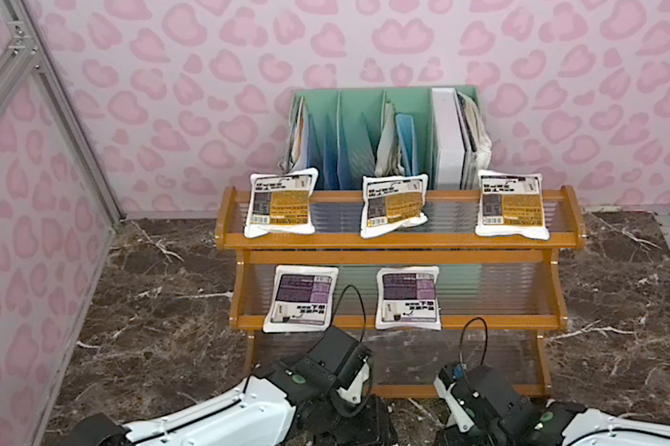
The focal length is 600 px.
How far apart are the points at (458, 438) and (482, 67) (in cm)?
62.7
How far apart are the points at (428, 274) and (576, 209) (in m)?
0.239
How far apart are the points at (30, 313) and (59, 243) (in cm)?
15.5
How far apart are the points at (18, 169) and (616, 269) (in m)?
1.074
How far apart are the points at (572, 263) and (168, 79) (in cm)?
82.1
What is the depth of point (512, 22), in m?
0.975
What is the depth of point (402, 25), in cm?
98.2
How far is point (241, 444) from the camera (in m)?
0.565
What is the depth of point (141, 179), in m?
1.212
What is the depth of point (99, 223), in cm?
124.1
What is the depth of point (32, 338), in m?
1.002
